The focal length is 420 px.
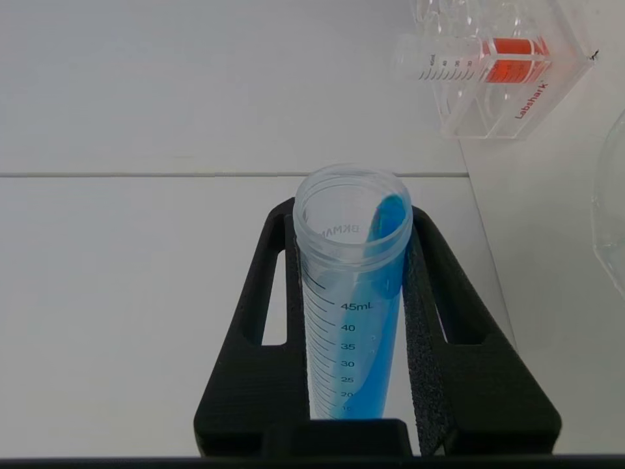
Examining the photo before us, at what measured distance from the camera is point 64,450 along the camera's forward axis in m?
0.306

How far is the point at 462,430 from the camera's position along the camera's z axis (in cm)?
6.3

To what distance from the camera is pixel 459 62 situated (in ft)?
0.944

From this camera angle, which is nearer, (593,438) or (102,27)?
(593,438)

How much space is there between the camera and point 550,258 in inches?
13.63

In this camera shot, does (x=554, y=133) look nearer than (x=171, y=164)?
Yes

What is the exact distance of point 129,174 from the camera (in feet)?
1.339

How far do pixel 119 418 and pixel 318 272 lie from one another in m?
0.285

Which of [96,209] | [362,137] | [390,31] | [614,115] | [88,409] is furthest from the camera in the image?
[390,31]

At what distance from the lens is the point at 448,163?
1.496 feet

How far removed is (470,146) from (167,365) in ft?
1.194

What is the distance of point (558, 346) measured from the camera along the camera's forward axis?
0.341 metres

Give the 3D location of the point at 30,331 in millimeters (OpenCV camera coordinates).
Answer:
(-228, 78, 339)

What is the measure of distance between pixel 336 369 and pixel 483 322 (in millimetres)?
64

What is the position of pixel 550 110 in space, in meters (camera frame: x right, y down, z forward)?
(0.182, -0.095, 0.318)

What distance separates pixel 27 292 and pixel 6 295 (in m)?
0.016

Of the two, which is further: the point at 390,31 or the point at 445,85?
the point at 390,31

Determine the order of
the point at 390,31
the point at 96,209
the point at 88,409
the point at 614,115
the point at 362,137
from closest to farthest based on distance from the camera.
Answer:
1. the point at 614,115
2. the point at 88,409
3. the point at 96,209
4. the point at 362,137
5. the point at 390,31

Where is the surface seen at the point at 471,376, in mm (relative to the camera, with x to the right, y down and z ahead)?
(27, 24, 72)

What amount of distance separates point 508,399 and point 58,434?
0.349m

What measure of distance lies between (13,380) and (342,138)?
36.5 cm

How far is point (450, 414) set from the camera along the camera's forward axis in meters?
0.067

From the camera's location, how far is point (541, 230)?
1.152 ft
